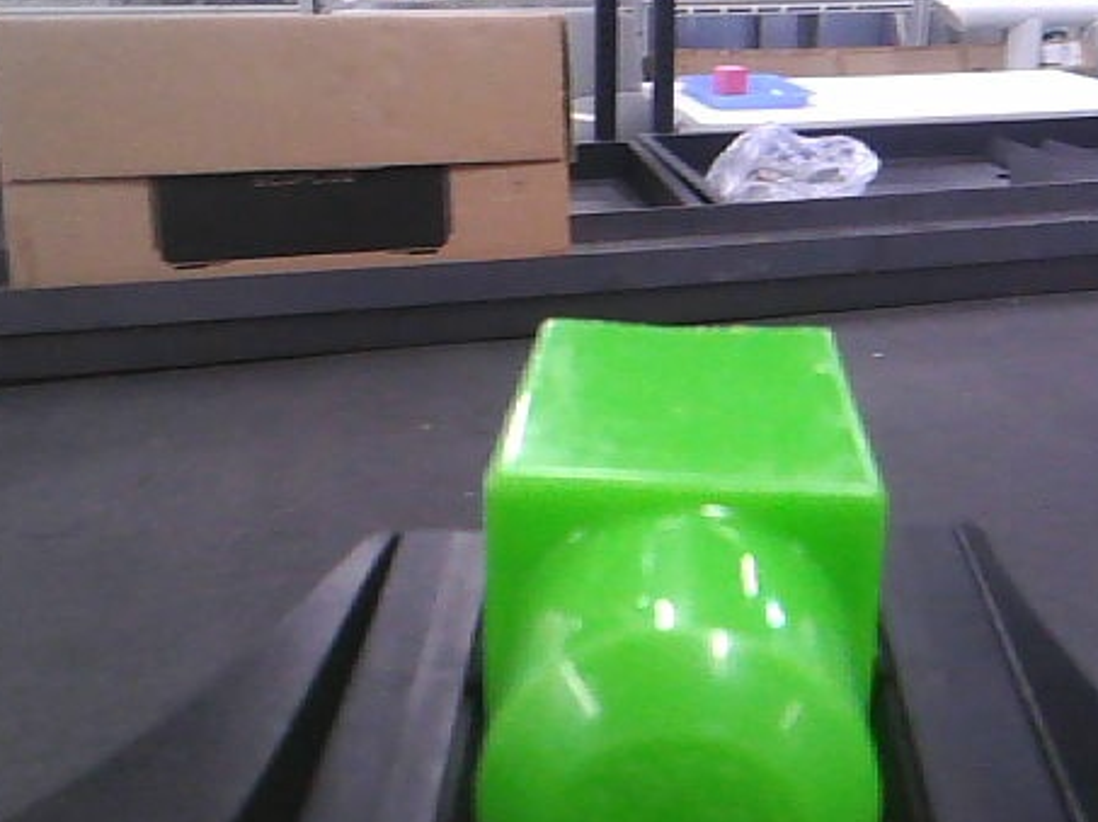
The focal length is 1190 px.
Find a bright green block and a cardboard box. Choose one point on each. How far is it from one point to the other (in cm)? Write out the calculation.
Bright green block: pixel (682, 440), depth ≈ 9.7 cm
Cardboard box: pixel (272, 137), depth ≈ 96.8 cm
Gap across the image ≈ 33.1 cm
Depth gap = 96.8 - 9.7 = 87.1 cm
Distance = sqrt(gap across the image^2 + depth gap^2) = sqrt(33.1^2 + 87.1^2) = 93.2 cm
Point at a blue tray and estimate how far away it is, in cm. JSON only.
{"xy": [742, 93], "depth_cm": 239.6}
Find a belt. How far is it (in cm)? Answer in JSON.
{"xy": [151, 491], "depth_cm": 79.0}
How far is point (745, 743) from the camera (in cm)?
7.9
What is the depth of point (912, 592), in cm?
10.0
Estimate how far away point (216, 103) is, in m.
0.951
